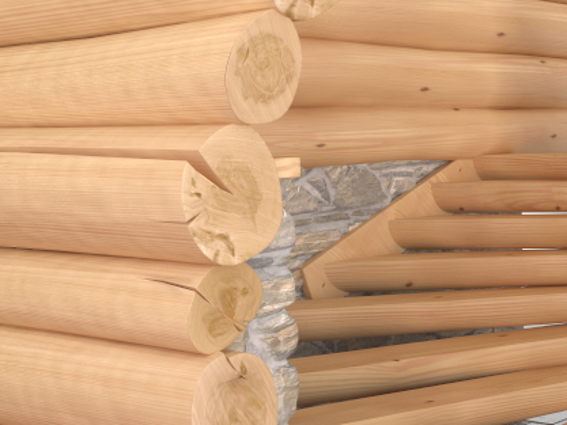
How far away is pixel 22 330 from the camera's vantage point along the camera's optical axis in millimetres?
4708

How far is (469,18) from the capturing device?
6.83 meters

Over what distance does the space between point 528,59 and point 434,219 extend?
1.46m

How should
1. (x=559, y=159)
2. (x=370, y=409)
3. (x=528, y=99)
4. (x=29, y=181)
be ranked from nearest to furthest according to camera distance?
(x=29, y=181) → (x=370, y=409) → (x=559, y=159) → (x=528, y=99)

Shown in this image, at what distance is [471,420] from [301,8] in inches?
83.0

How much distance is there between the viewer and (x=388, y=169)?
6604 millimetres

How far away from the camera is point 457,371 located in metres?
5.57

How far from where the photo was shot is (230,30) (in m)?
3.82

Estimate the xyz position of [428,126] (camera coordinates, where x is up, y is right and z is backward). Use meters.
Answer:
(0.47, 0.80, -6.62)

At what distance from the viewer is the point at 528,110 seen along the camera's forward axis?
7385mm

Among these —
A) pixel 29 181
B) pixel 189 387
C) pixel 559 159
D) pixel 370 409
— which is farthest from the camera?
pixel 559 159

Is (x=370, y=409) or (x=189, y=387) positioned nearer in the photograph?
(x=189, y=387)

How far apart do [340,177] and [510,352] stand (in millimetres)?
1307

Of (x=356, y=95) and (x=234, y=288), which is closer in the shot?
(x=234, y=288)

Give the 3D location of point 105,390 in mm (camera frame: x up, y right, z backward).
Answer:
(-598, -591, -4158)

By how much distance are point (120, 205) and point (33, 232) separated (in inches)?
23.5

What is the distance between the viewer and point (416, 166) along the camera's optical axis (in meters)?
6.77

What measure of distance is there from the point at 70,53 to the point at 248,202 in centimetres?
98

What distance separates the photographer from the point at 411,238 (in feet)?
21.4

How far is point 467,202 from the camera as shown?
22.1ft

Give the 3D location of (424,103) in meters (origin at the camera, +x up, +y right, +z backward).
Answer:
(0.60, 0.78, -6.64)

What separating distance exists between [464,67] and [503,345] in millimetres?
1862

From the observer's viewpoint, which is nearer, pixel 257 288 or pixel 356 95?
pixel 257 288
